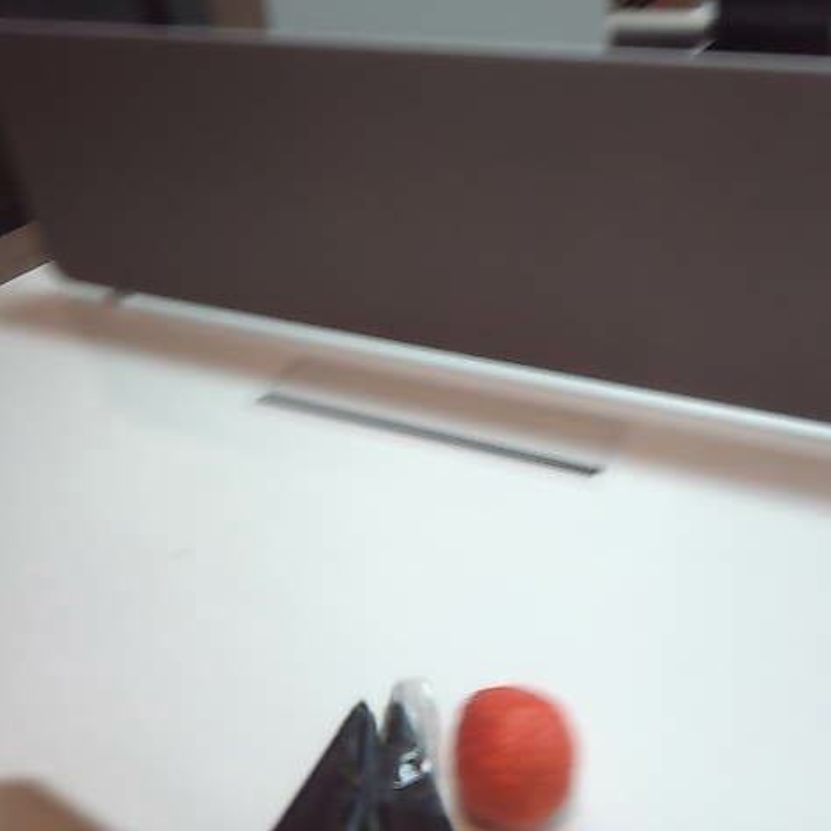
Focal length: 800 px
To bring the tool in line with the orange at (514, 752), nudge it right.
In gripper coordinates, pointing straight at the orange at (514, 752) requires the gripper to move down.
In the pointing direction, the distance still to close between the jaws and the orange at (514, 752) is 21 centimetres.
